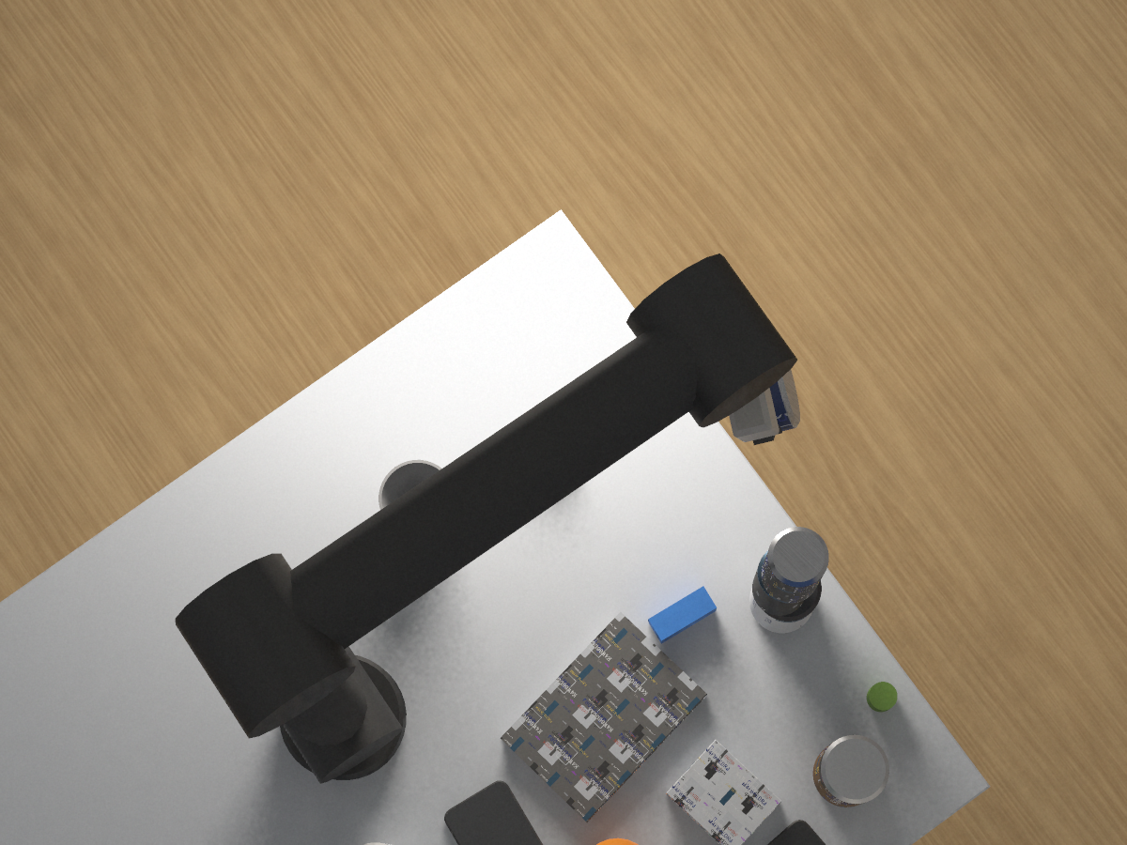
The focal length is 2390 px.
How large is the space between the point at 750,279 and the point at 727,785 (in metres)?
1.086

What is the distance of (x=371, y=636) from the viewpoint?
2.468 metres

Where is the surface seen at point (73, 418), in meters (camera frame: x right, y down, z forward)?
(-0.679, -0.006, 3.321)

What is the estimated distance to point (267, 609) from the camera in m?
1.786

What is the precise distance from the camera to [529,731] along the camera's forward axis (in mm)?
2425

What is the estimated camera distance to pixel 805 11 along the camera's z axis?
133.61 inches

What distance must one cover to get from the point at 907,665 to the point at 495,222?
2.737ft

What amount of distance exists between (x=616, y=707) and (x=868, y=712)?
0.841 ft

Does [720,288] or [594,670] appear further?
[594,670]

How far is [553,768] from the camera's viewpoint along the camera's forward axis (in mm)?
2418

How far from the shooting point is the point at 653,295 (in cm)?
190.7

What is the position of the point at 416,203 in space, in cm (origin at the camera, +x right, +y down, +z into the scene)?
(-20.6, -30.8, 336.1)

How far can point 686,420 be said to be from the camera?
2499mm

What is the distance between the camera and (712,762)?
2404 millimetres

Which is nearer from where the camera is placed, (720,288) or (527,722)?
(720,288)

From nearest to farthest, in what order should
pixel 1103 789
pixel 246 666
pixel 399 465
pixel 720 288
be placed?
1. pixel 246 666
2. pixel 720 288
3. pixel 399 465
4. pixel 1103 789

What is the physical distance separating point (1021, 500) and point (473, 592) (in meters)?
1.060
